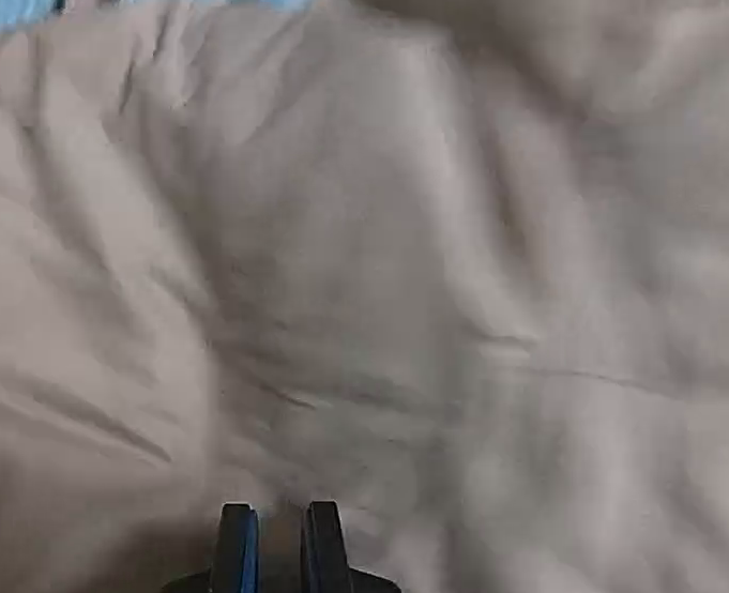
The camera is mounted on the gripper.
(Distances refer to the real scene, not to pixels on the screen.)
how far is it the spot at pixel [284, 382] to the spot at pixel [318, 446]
0.6 inches.
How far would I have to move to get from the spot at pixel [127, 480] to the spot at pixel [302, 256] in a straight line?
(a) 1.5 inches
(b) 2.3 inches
(b)
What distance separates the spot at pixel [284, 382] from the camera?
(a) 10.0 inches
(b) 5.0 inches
(b)
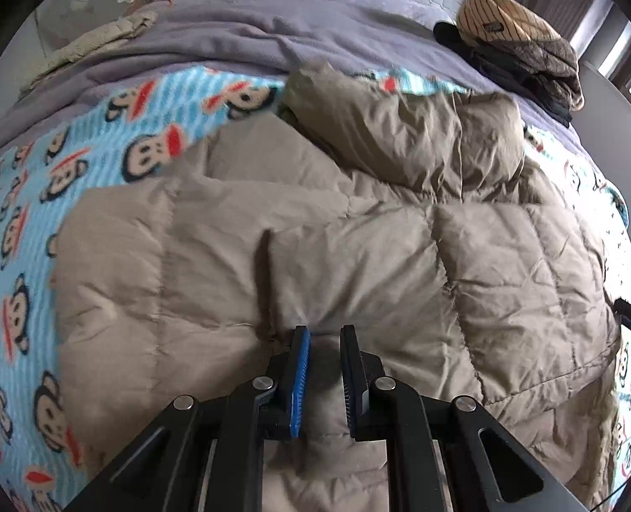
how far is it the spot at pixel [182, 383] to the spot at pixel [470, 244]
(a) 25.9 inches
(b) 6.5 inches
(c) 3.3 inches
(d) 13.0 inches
(b)
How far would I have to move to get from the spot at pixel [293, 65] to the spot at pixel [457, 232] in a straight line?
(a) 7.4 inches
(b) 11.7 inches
(b)
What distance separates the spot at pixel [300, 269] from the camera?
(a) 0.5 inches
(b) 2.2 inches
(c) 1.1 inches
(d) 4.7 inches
(d)
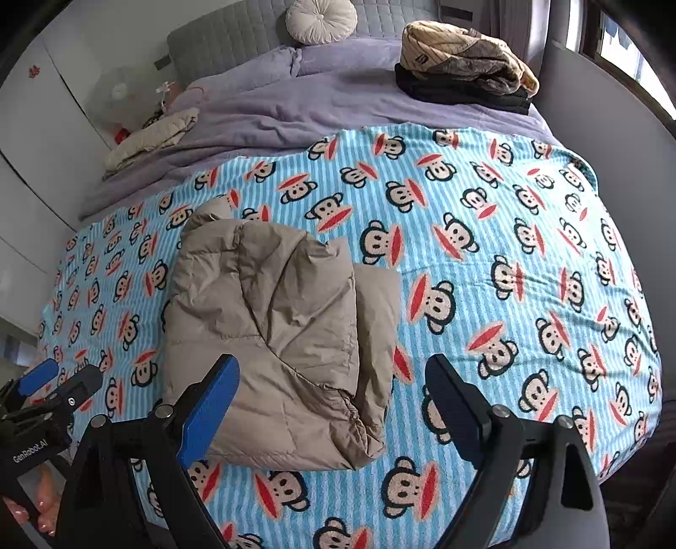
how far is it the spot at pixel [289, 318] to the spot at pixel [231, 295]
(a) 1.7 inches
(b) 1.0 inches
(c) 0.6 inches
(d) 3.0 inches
(d)
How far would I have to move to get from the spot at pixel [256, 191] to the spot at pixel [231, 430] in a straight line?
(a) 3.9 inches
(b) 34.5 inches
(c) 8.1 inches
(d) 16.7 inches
(d)
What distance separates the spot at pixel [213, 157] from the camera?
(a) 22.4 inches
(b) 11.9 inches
(a)
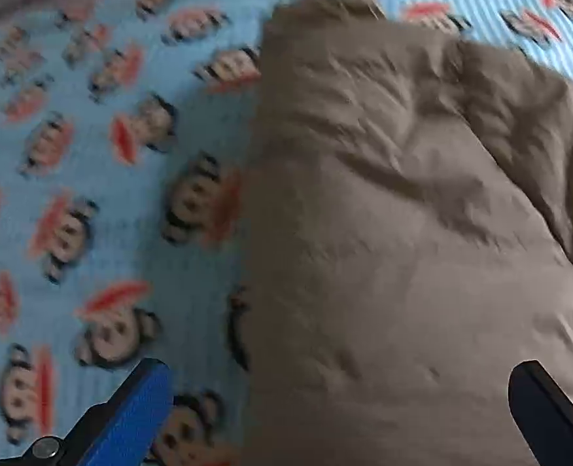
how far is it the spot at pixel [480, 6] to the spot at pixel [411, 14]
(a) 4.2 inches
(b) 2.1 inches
(a)
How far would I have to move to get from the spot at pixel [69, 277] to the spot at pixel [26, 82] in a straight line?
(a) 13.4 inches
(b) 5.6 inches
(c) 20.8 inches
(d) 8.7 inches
(a)
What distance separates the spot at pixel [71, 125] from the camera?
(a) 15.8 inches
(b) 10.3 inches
(a)
